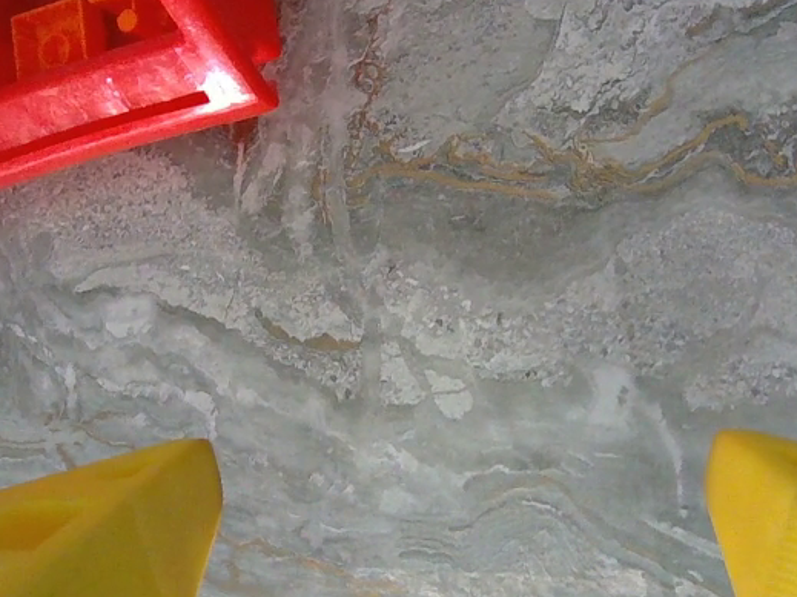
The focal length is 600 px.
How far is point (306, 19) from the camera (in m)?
0.197
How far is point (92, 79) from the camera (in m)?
0.162
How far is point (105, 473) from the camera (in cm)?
7.9
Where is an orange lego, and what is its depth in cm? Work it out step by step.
Position in the image: (63, 31)
Edges: (13, 47), (102, 21)
Apparent span = sqrt((102 - 13)^2 + (47 - 21)^2) = 93 px
True span: about 3.2 cm
Distance from the camera = focal length * true span / apparent span = 600 * 3.2 / 93 = 20.6 cm
